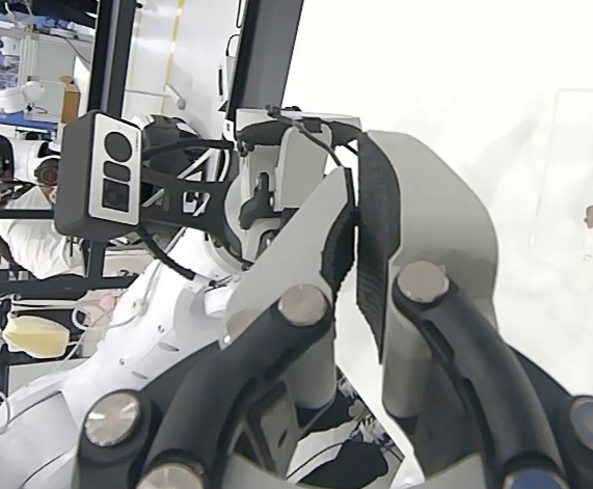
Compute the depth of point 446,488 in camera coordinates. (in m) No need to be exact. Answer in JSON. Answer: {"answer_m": 0.07}
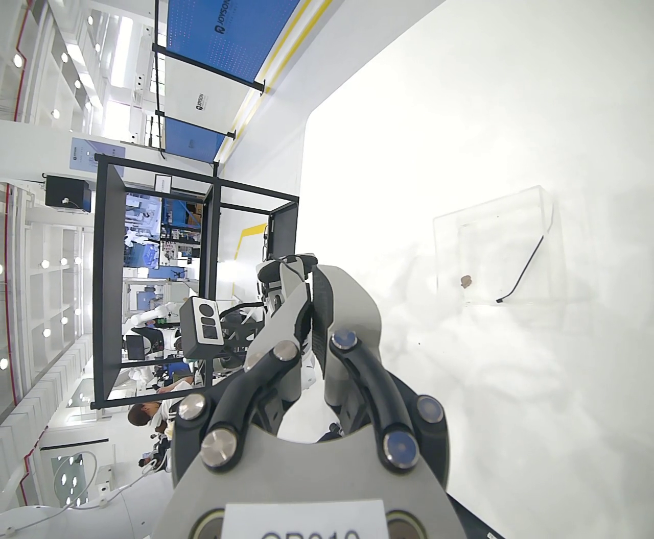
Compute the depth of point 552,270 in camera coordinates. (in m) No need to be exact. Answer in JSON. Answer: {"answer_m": 0.20}
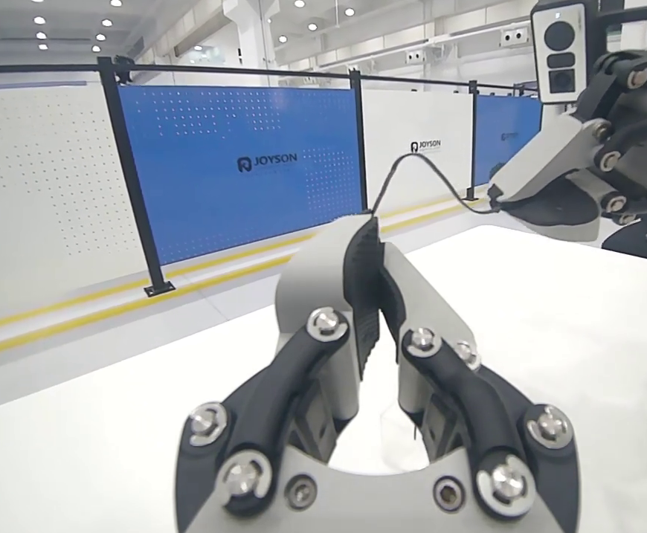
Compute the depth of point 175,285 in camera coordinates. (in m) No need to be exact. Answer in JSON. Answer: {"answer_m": 2.13}
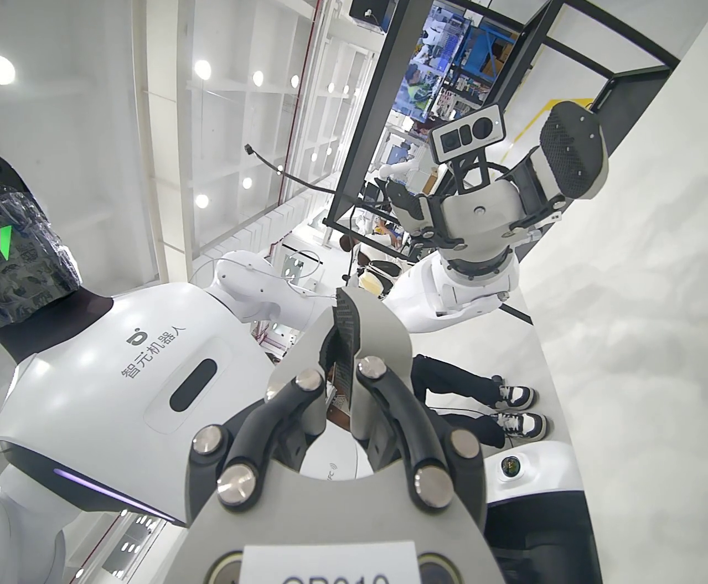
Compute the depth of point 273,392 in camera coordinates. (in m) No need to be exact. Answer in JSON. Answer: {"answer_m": 0.08}
